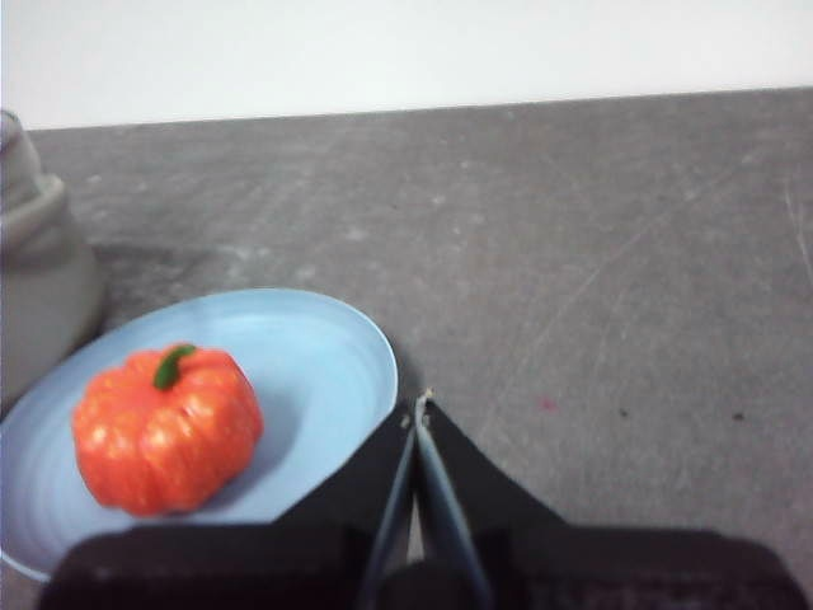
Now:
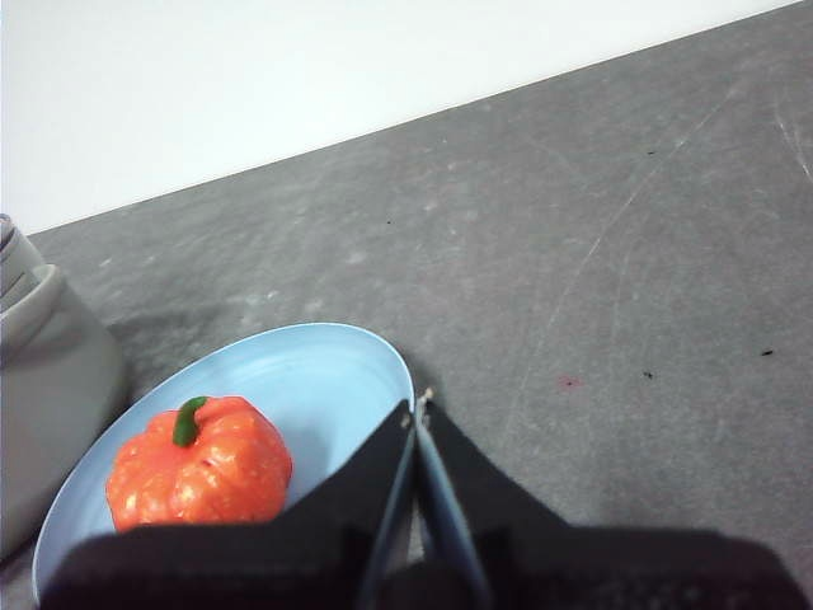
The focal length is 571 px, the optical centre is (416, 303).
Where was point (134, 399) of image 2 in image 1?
[107, 327]
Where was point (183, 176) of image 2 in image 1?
[189, 108]
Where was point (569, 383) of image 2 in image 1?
[547, 405]
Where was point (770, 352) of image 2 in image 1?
[741, 417]
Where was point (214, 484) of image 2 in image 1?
[187, 435]
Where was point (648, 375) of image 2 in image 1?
[623, 414]
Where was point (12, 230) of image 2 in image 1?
[18, 132]
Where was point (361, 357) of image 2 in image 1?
[347, 336]
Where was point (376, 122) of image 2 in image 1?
[397, 102]
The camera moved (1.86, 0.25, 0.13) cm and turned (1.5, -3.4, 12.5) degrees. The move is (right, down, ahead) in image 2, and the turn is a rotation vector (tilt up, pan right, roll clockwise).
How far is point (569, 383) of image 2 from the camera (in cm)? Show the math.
Match in image 1: (547, 405)
Lens distortion: small
With the camera's turn undone = (547, 405) rotated by (-1.5, 3.4, -12.5) degrees = (605, 387)
Parallax in x = 605 - 569 = 36 px
Pixels from centre = 605 - 416 = 189 px
Depth = (focal length · move right - pixels from centre · move ahead) / parallax = (571 · 1.86 - 189 · 0.13) / 36 = (1062.06 - 24.57) / 36 = 1037.49 / 36 = 28.8 cm
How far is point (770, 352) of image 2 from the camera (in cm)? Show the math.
Match in image 1: (741, 417)
Lens distortion: small
With the camera's turn undone = (741, 417) rotated by (-1.5, 3.4, -12.5) degrees = (808, 357)
Parallax in x = 808 - 770 = 38 px
Pixels from centre = 808 - 416 = 392 px
Depth = (focal length · move right - pixels from centre · move ahead) / parallax = (571 · 1.86 - 392 · 0.13) / 38 = (1062.06 - 50.96) / 38 = 1011.1 / 38 = 26.6 cm
